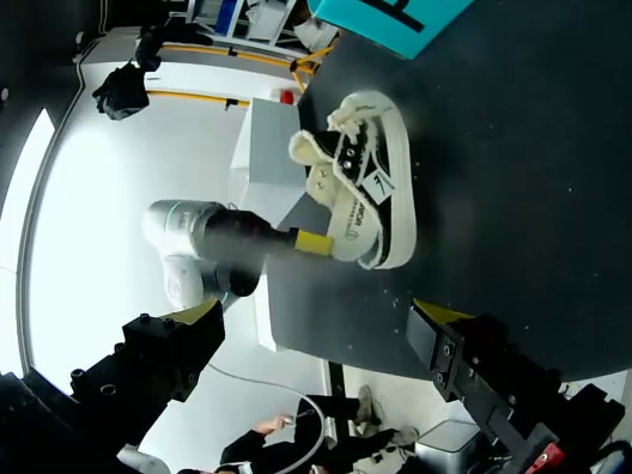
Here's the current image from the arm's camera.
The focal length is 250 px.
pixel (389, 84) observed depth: 322 millimeters.
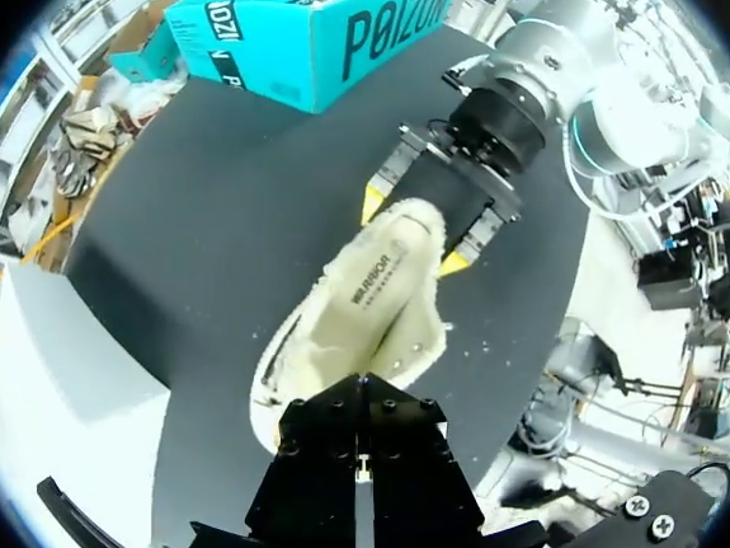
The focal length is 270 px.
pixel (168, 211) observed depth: 248 millimeters.
